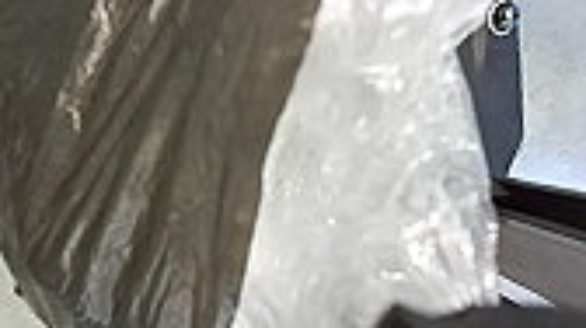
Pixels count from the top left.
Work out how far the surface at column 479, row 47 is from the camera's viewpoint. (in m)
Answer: It's roughly 0.521m from the lens.
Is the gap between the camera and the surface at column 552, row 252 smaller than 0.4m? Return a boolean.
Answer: True
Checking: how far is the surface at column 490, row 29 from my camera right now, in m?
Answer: Looks like 0.523m.
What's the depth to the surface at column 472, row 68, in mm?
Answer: Close to 519mm.
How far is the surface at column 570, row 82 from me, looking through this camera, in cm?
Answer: 101.1cm, roughly.
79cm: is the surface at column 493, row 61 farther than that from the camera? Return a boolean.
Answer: False
